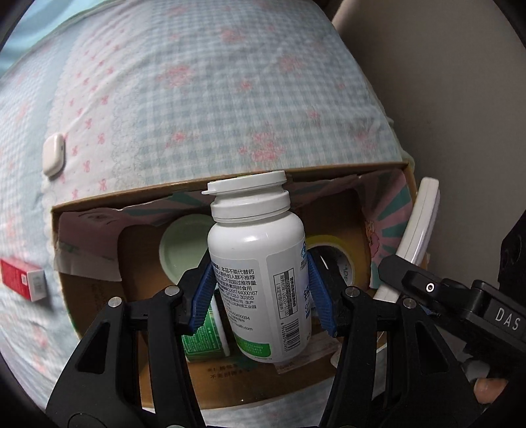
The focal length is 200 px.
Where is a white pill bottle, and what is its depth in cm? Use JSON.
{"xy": [256, 262], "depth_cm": 7.8}
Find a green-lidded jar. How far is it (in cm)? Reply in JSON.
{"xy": [184, 251], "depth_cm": 15.8}
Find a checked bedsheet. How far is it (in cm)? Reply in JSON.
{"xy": [213, 98], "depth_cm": 22.5}
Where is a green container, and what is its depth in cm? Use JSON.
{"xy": [203, 335], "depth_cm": 12.8}
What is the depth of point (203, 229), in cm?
16.7
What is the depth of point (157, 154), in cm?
20.2
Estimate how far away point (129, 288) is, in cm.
16.9
